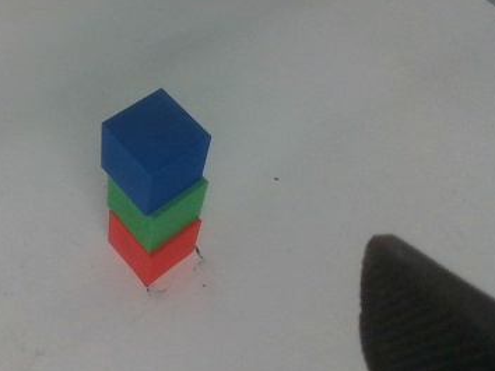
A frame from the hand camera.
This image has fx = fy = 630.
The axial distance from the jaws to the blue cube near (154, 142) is 26.0 cm.
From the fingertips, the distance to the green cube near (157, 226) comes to 30.9 cm.
